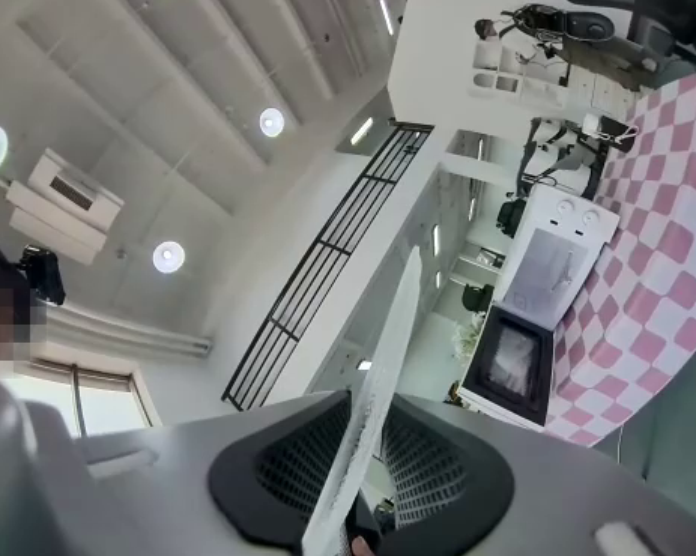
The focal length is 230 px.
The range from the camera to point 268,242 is 422 cm.
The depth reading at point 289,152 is 492 cm.
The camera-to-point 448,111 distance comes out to 310 cm.
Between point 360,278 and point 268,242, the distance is 208 cm.
